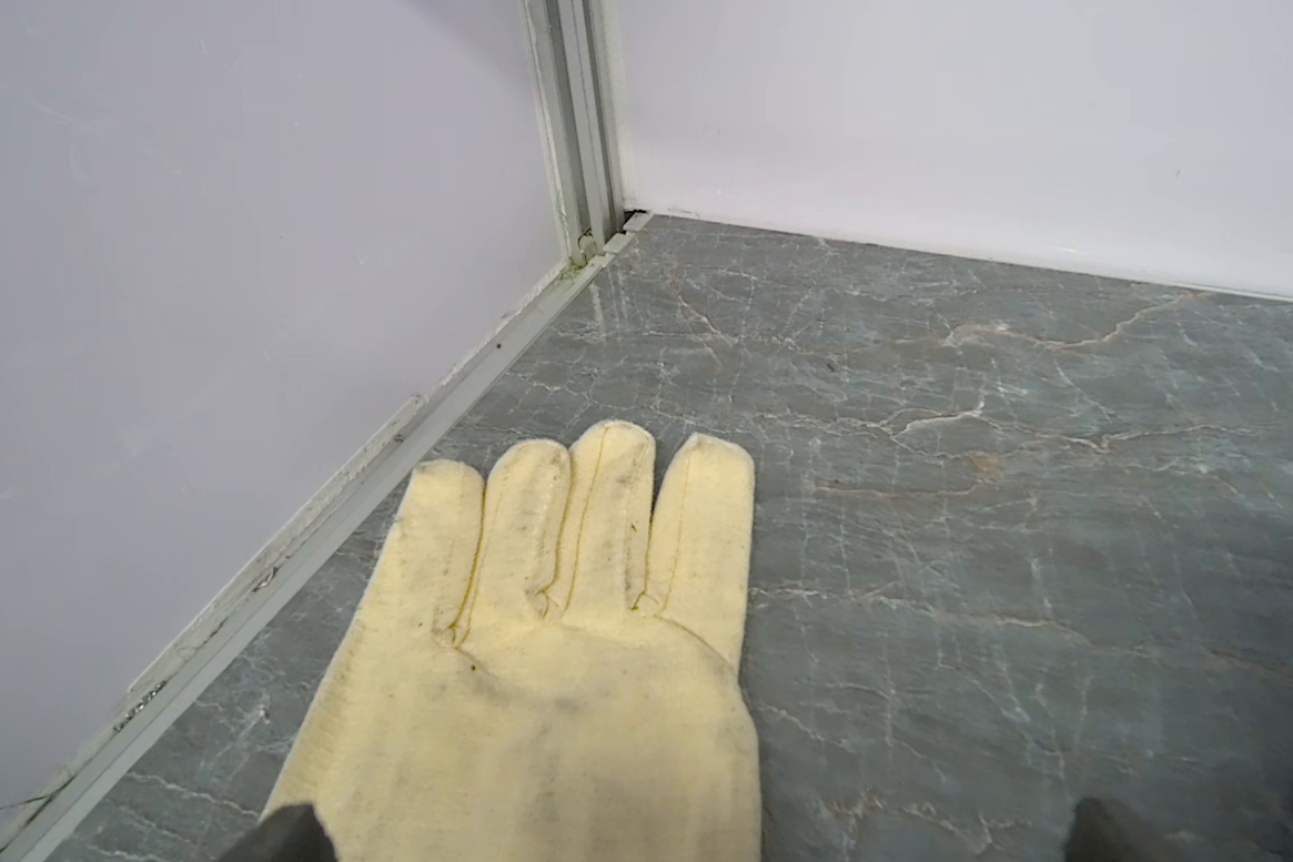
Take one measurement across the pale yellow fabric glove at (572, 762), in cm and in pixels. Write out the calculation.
Actual span ≈ 13.5 cm
Opposite edges: (282, 770), (758, 758)
Apparent span = √((758 - 282)² + (770 - 758)²) = 476 px
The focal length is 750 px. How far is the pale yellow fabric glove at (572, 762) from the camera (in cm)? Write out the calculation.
Depth = focal length · actual span / apparent span = 750 · 13.5 / 476 = 21.3 cm
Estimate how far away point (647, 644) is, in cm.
23.1
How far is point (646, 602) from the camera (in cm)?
24.5
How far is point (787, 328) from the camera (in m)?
0.372
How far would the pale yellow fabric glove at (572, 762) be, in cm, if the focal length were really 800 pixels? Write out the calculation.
Depth = focal length · actual span / apparent span = 800 · 13.5 / 476 = 22.7 cm
